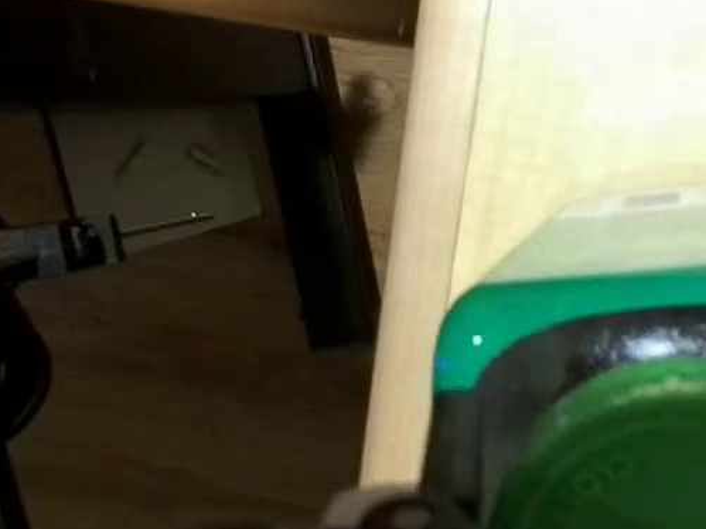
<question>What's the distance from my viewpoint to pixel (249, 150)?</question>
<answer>1103 millimeters</answer>
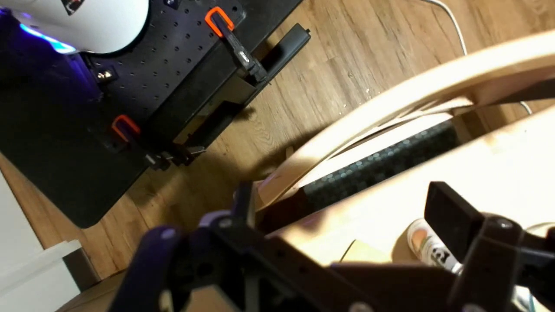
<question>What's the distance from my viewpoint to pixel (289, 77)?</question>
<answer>1302 millimeters</answer>
